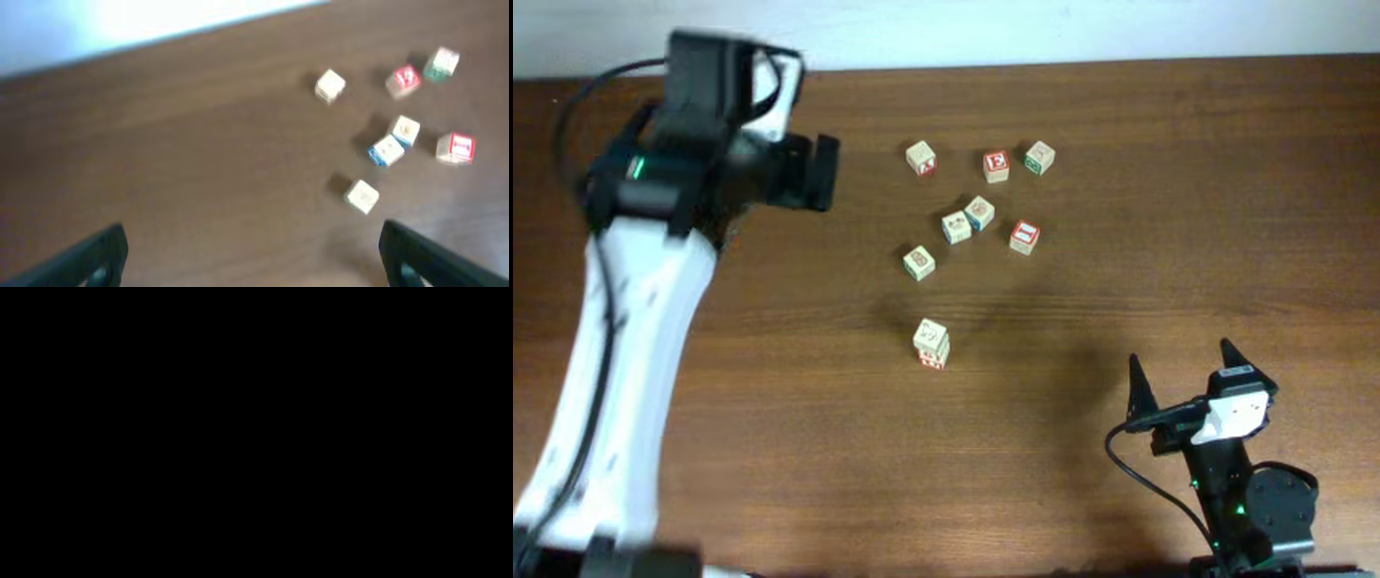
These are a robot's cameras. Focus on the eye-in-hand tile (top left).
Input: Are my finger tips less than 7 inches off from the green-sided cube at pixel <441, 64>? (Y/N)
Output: N.
